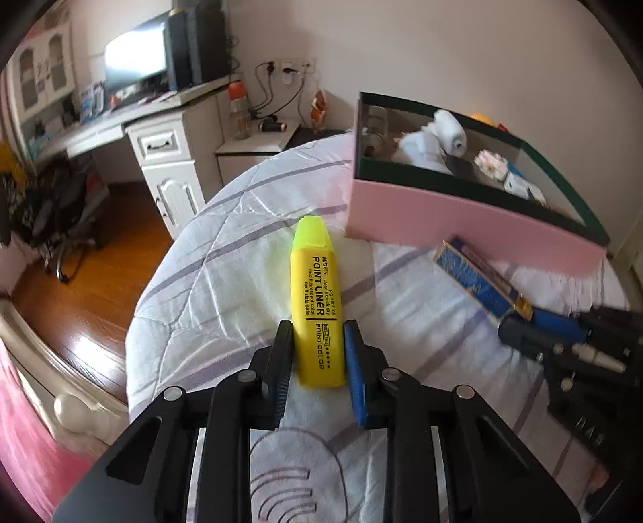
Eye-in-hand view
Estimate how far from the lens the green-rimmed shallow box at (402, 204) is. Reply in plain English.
The camera is separated from the green-rimmed shallow box at (402, 204) by 14.0 cm.

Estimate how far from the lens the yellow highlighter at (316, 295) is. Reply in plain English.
The camera is separated from the yellow highlighter at (316, 295) by 11.6 cm.

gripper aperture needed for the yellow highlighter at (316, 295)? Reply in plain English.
The real width of the yellow highlighter at (316, 295) is roughly 2.3 cm.

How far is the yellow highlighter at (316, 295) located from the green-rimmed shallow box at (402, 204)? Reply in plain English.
Going straight from the yellow highlighter at (316, 295) to the green-rimmed shallow box at (402, 204) covers 7.7 cm.

